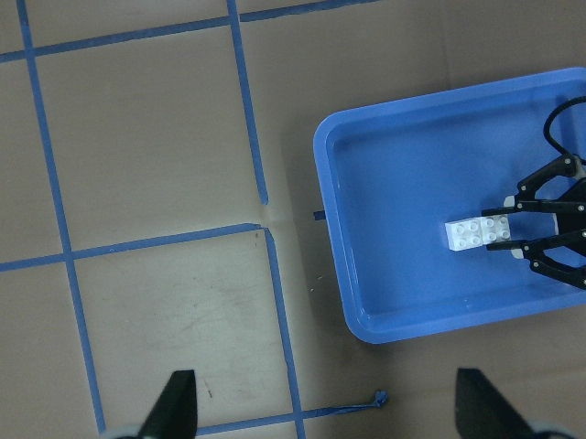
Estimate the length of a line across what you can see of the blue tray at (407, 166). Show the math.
Physical size ≈ 26.6 cm
Edge pixels: (446, 92), (489, 321)
Apparent size = √((489 - 446)² + (321 - 92)²) = 233 px
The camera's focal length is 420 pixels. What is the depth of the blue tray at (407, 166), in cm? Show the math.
Depth = focal length × physical size / apparent size = 420 × 26.6 / 233 = 47.9 cm
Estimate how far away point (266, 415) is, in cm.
52.5
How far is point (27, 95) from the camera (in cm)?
49.7
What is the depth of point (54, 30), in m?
0.493
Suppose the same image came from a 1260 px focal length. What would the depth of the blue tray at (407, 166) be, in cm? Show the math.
Depth = focal length × physical size / apparent size = 1260 × 26.6 / 233 = 143.8 cm
